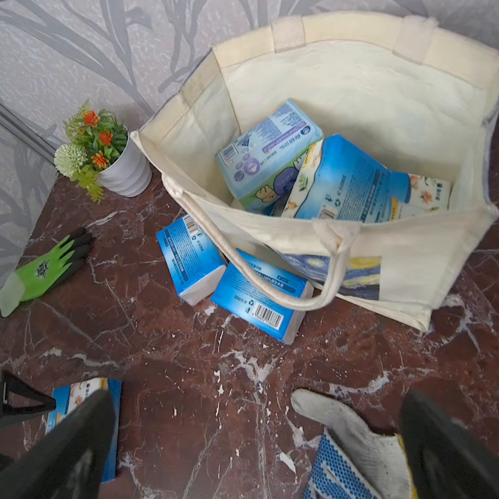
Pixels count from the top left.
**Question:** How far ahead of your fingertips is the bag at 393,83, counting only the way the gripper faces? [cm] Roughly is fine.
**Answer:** Around 33 cm.

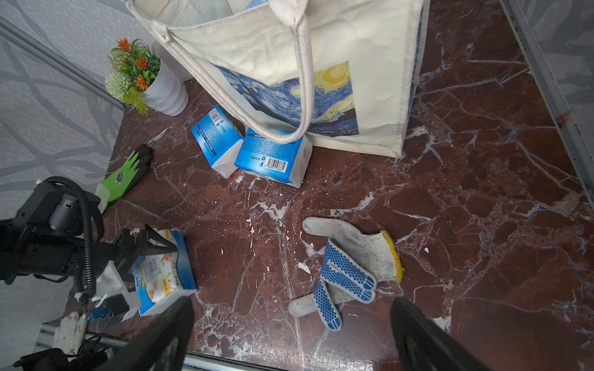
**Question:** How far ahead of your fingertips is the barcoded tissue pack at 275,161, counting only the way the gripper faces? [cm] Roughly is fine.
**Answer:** Around 31 cm.

